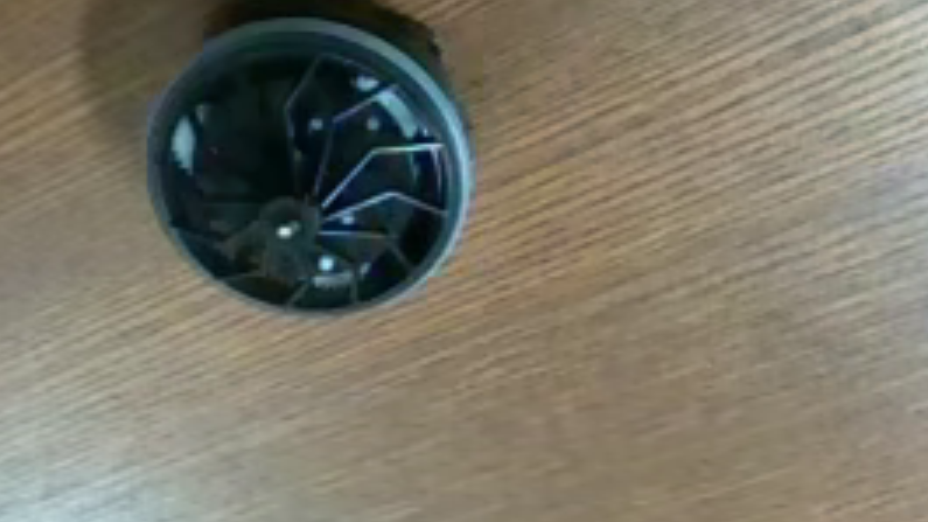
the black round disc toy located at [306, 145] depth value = 0.176 metres.
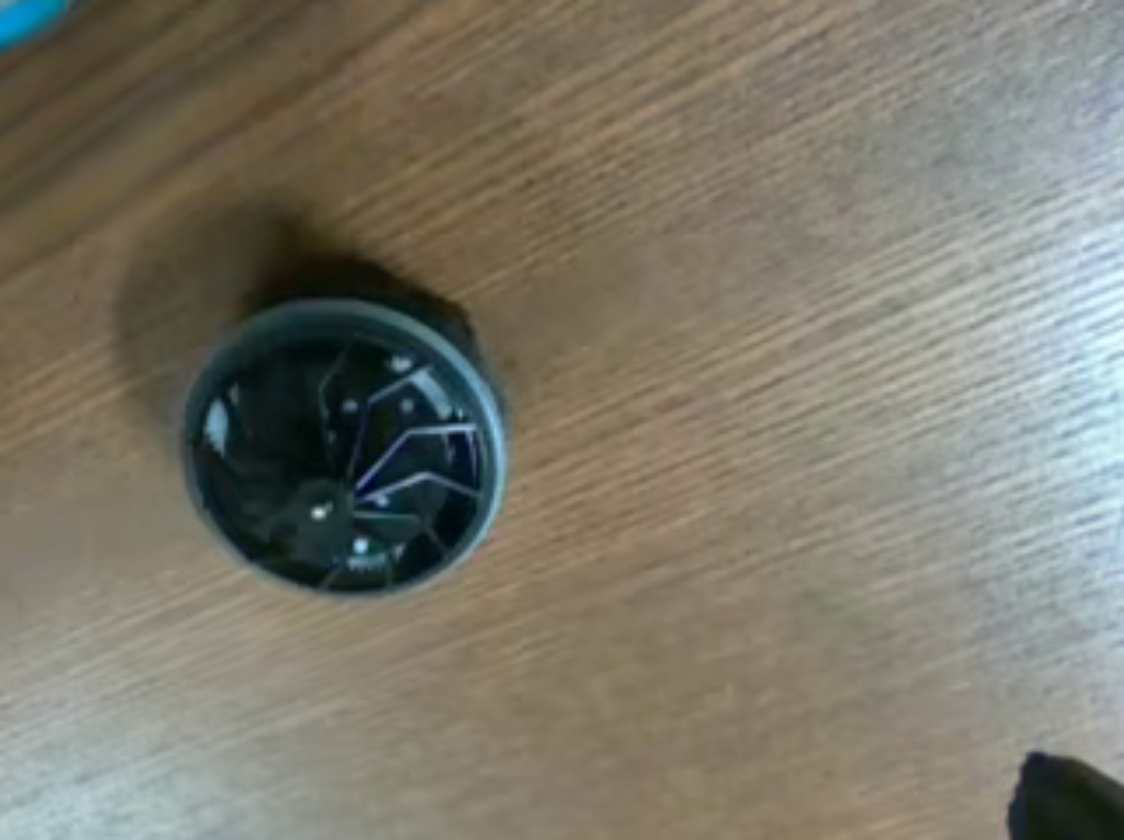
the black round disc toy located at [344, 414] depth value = 0.174 metres.
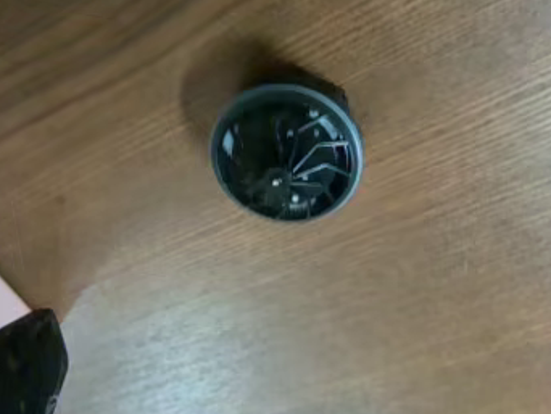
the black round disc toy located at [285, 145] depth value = 0.173 metres.
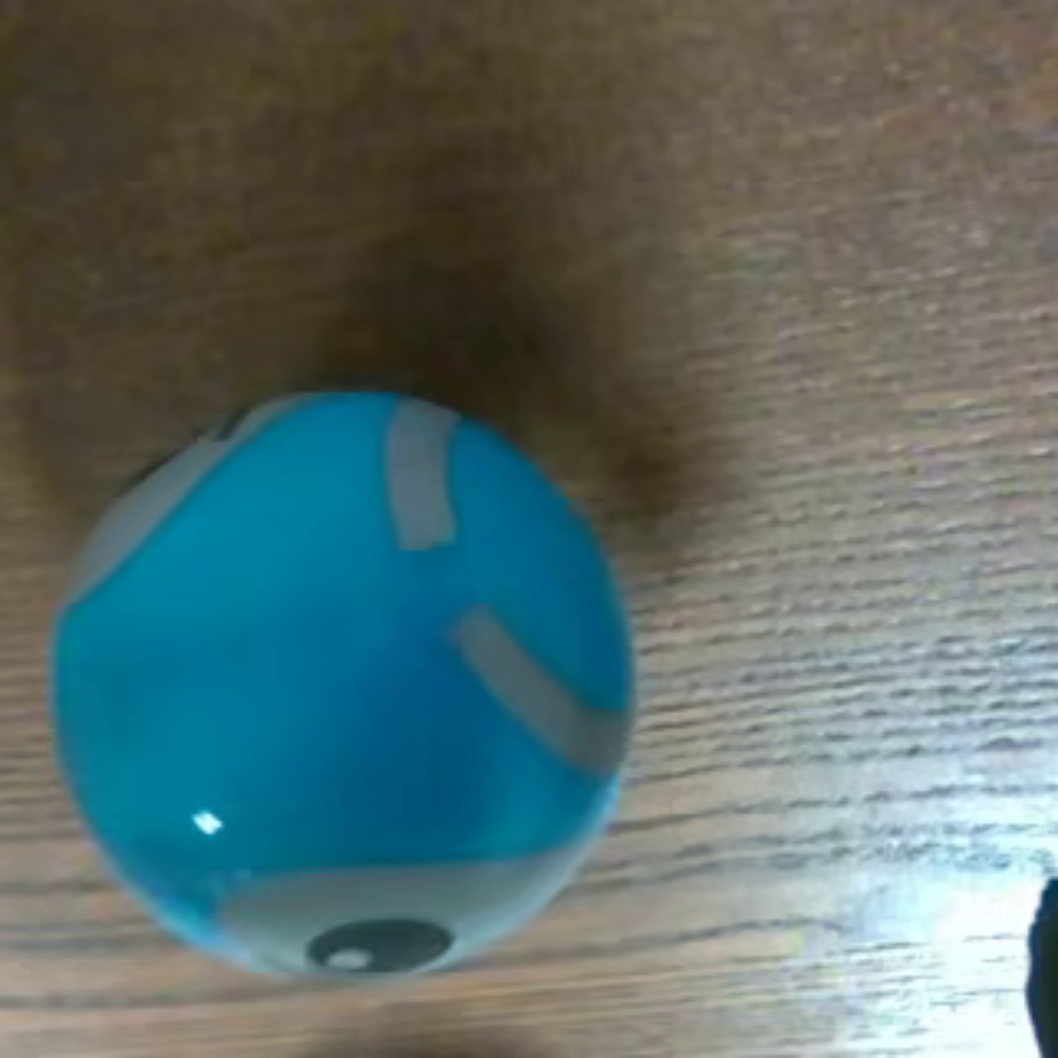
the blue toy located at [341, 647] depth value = 0.089 metres.
